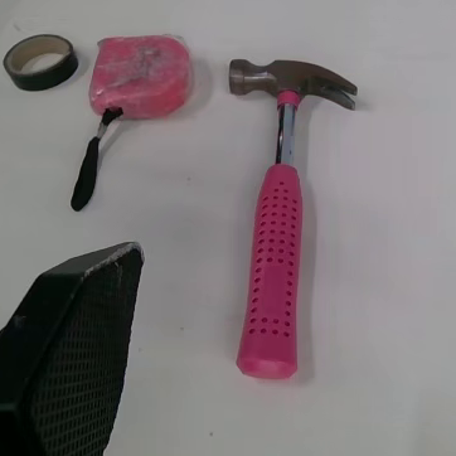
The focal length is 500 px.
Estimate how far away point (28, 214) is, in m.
0.254
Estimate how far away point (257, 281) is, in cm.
21.5
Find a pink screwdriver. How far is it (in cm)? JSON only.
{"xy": [268, 345], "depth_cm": 19.6}
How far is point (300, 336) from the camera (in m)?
0.210
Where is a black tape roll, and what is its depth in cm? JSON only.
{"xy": [39, 45], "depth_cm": 32.6}
